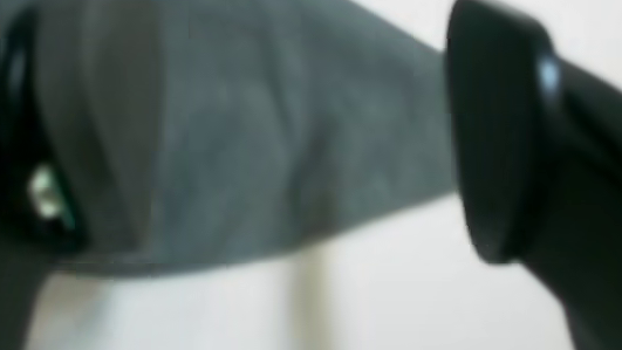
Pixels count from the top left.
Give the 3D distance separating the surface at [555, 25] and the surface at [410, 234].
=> 90 mm
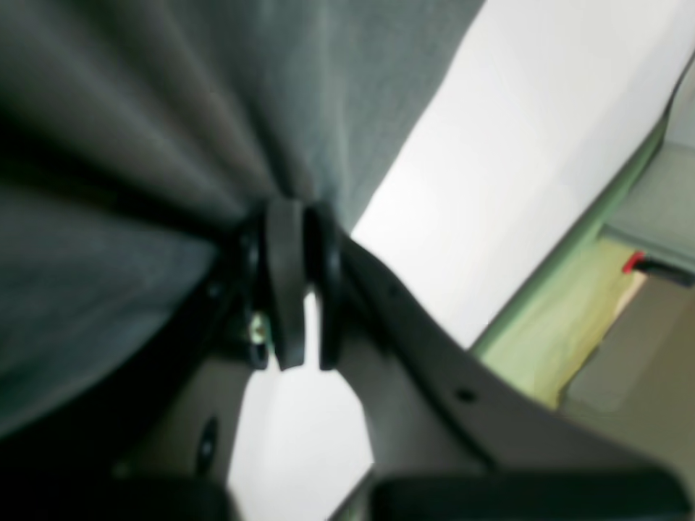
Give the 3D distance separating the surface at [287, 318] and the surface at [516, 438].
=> 55 mm
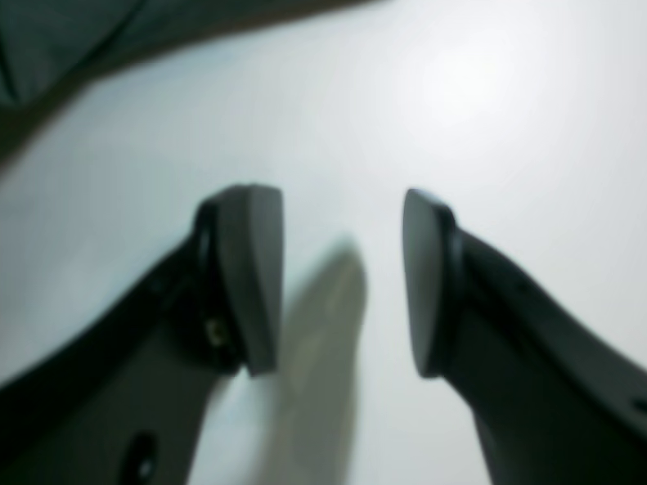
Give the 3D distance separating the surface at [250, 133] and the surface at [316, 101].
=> 22 mm
